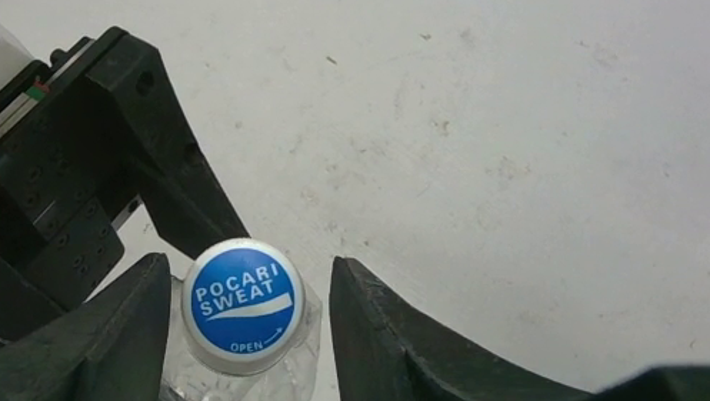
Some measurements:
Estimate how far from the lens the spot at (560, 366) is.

Roughly 20.1 in from the viewpoint.

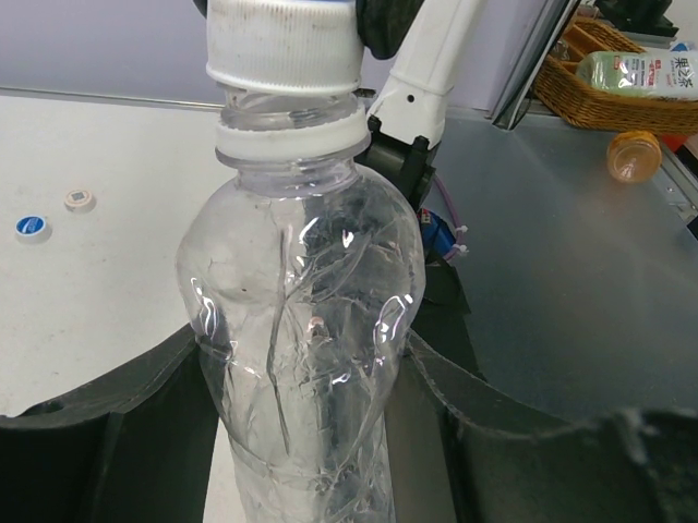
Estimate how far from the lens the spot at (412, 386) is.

Roughly 3.8 in from the viewpoint.

